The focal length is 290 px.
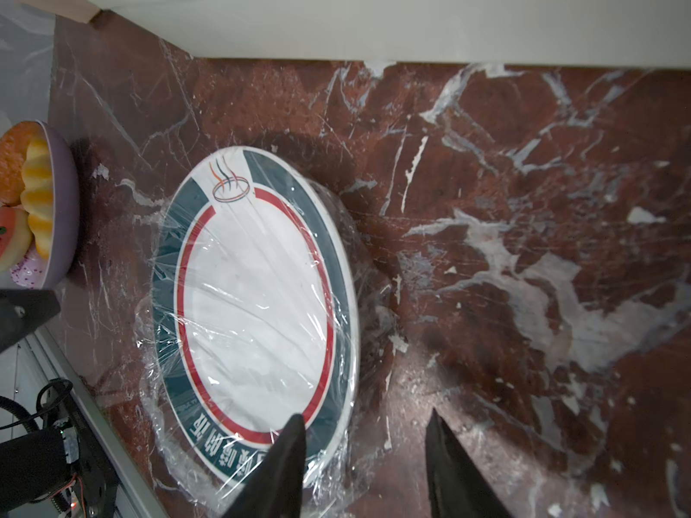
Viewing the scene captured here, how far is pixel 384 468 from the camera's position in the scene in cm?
13.7

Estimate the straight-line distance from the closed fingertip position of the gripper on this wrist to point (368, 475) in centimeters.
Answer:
6.7

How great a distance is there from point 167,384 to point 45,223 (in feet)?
0.865

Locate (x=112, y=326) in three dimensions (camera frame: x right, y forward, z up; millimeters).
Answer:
(-239, 316, -65)

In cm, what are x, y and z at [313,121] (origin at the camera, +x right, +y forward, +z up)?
(-1.7, 16.2, 7.1)

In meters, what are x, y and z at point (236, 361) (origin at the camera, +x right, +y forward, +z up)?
(-0.068, 0.189, -0.061)

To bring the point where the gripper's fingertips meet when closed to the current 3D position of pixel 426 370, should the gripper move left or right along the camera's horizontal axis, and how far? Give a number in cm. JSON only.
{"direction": "right", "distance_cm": 2.9}

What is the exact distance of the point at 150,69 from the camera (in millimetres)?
268

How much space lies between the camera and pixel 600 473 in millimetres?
91

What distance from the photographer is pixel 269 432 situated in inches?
6.73

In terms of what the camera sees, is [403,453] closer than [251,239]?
Yes

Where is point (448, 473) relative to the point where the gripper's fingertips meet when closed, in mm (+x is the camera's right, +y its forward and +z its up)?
(18, -27, 3)

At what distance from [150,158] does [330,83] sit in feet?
0.651

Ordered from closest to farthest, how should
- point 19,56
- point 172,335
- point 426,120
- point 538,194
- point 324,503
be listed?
point 538,194
point 426,120
point 324,503
point 172,335
point 19,56

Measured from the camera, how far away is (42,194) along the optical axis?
0.333 meters

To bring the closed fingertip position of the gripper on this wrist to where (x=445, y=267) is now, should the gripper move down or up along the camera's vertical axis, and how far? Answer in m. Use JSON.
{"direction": "up", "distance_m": 0.048}

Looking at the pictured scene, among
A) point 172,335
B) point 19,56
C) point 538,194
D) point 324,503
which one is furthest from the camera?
point 19,56

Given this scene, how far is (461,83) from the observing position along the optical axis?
11.6cm

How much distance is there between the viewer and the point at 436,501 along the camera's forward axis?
81 millimetres

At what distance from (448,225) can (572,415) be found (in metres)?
0.076

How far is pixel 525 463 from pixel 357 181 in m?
0.130

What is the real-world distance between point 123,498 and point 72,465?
89 mm

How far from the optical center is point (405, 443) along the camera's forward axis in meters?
0.130

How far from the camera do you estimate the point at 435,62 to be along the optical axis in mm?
122

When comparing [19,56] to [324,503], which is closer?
[324,503]

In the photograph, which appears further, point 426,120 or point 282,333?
point 282,333
